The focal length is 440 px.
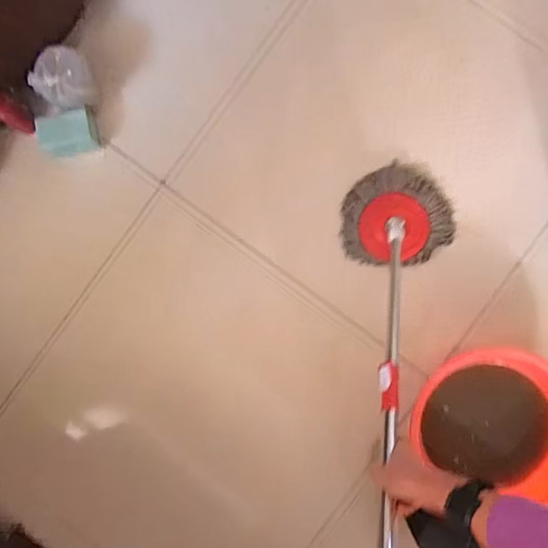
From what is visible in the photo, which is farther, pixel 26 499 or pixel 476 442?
pixel 26 499

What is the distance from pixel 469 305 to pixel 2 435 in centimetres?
123.8

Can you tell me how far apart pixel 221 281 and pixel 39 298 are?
1.722ft

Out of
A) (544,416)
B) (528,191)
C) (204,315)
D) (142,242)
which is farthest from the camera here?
(204,315)

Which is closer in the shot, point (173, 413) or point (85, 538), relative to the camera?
point (85, 538)

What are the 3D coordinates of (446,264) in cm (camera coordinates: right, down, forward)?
(42.1, -1.3, 106.3)

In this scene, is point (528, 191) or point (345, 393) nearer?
point (528, 191)

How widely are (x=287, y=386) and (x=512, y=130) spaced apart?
972 mm

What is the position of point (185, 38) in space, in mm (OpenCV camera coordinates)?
(-212, -566, 1228)

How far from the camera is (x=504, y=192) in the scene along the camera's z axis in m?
1.125

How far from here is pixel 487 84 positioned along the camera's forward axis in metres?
1.172

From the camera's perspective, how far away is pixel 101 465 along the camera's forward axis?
4.319 ft

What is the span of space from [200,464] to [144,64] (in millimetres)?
1163

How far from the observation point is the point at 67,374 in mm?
1284

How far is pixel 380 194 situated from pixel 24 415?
1.097 meters

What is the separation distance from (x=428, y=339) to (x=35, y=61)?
3.660 ft

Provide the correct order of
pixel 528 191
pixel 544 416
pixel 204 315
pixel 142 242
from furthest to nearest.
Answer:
pixel 204 315
pixel 142 242
pixel 528 191
pixel 544 416

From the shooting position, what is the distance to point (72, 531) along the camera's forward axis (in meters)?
1.174

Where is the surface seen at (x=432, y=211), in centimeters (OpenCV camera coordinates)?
(38.1, -13.7, 106.6)

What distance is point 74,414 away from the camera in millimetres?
1294

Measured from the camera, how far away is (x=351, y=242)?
1.082 metres

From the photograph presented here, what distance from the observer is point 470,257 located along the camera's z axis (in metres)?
1.054

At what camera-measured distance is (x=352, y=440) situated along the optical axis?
1.326 metres
